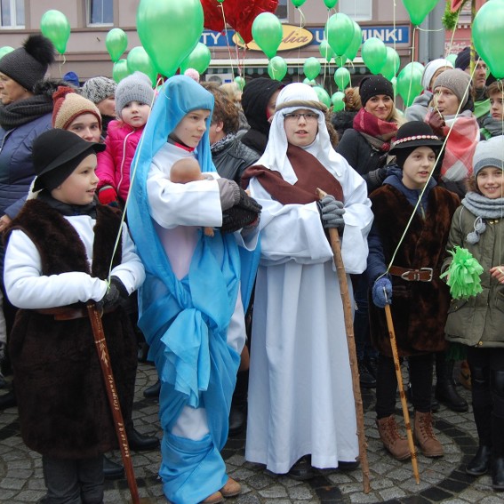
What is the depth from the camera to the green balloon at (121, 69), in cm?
832.0
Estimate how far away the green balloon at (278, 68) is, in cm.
960.9
